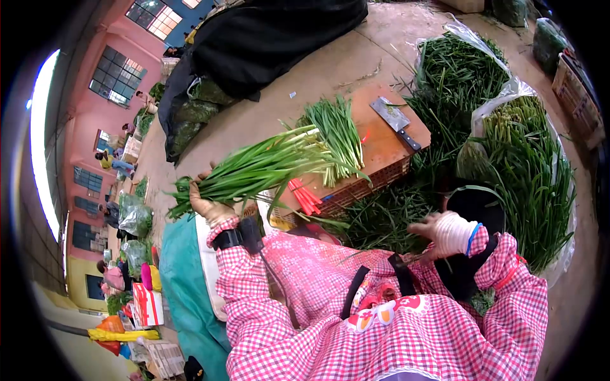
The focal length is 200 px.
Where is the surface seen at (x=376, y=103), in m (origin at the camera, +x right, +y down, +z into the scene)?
(0.243, -0.346, 0.676)

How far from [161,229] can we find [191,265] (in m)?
1.397

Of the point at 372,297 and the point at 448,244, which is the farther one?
the point at 372,297

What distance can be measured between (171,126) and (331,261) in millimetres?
1860

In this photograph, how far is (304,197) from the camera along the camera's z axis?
669 millimetres

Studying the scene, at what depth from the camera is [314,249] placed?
0.559 m

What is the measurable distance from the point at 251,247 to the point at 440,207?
70.1cm

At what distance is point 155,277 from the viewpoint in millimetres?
1500

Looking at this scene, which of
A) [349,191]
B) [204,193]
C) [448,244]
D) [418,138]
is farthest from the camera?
[349,191]

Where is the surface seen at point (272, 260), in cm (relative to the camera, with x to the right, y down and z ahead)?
(-11.2, 18.3, 49.8)

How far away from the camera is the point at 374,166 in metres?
0.615

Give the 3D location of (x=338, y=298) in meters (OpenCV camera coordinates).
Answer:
(0.062, 0.266, 0.438)

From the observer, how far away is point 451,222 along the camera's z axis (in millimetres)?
308

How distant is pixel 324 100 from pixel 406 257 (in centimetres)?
65.5

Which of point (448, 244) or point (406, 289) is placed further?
point (406, 289)

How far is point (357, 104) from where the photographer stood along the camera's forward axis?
28.05 inches

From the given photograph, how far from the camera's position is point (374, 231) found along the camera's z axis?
74.1 cm

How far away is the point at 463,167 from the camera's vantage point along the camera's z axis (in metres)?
0.517

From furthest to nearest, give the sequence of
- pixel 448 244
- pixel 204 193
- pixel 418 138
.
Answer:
pixel 418 138
pixel 204 193
pixel 448 244

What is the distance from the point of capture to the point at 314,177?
701 millimetres

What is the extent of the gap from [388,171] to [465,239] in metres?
0.466

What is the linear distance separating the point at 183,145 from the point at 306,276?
6.565 feet
